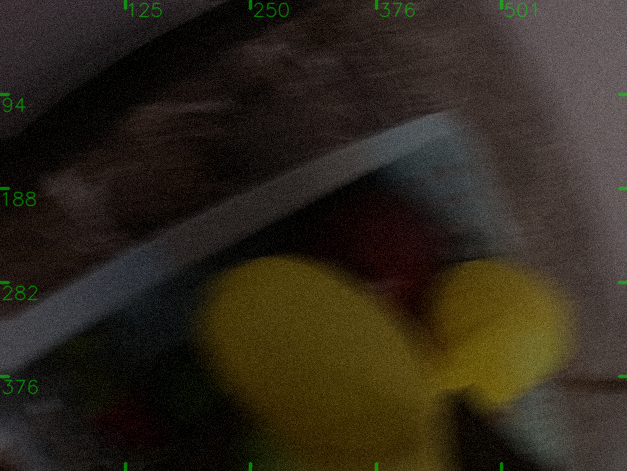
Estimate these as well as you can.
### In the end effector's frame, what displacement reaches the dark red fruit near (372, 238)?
Right 1.2 cm, then up 1.9 cm, then forward 6.6 cm

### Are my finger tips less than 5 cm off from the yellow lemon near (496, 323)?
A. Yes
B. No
B

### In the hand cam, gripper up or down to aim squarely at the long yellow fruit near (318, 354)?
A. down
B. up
B

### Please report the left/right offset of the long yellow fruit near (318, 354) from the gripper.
Left 0.7 cm

